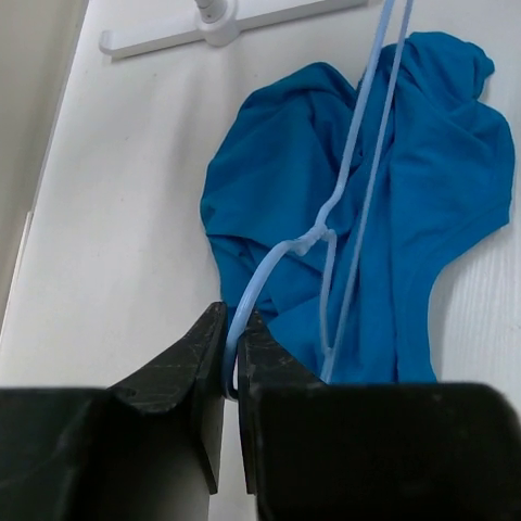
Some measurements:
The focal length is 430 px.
Q1. The blue cloth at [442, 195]: left or right of the hand? Tell me briefly.
A1. Right, as far as I can tell.

Q2. How far in the gripper's pointing direction does the blue cloth lie beyond the fingertips? Tell me briefly.
A2. 181 mm more.

